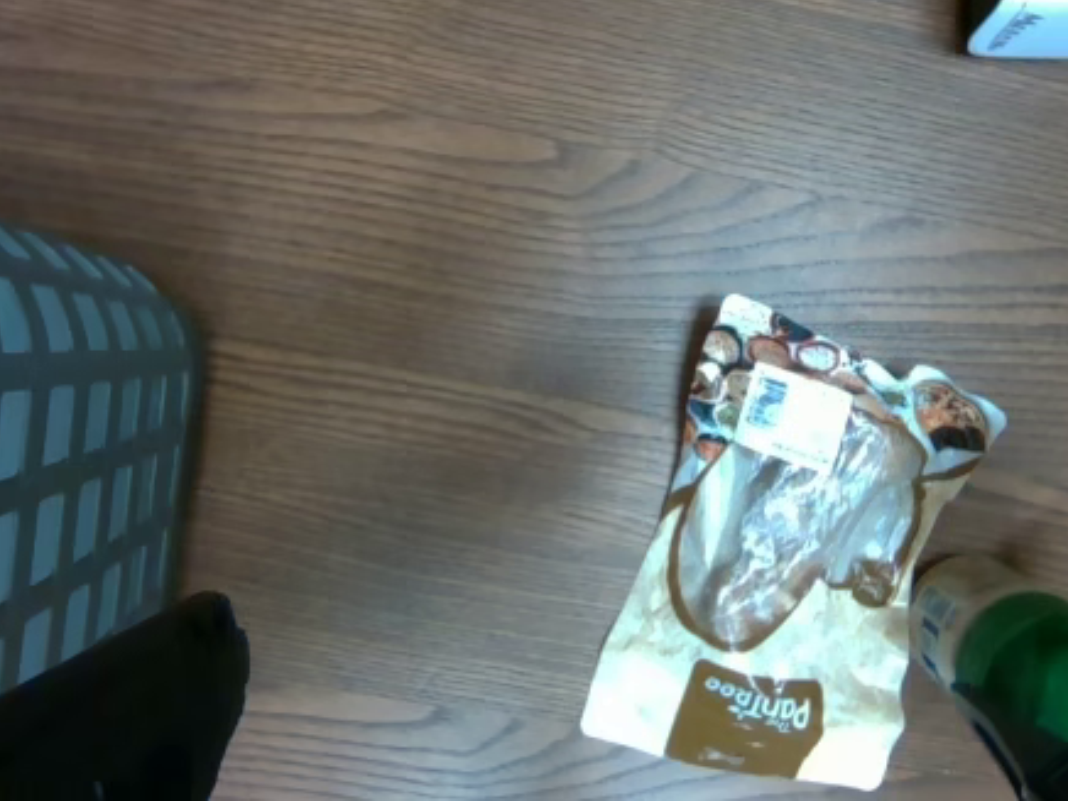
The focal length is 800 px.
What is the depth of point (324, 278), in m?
0.380
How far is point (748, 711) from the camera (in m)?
0.378
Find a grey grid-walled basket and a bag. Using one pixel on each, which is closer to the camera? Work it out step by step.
Grey grid-walled basket: pixel (30, 358), depth ~ 22.2 cm
Bag: pixel (753, 662), depth ~ 37.3 cm
Depths: 22.2 < 37.3
Answer: grey grid-walled basket
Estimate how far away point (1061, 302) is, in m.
0.410
